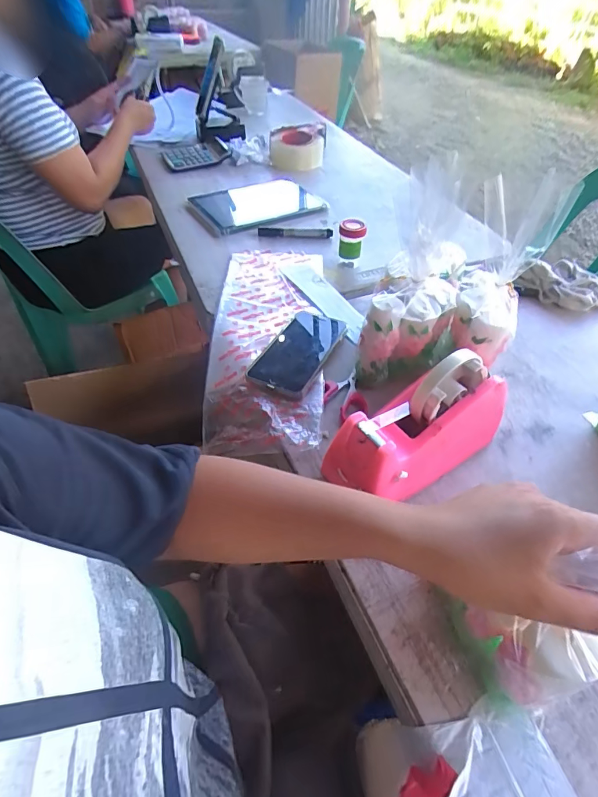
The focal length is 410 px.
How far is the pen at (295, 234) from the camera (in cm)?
76.8
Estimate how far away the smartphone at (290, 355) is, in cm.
54.0
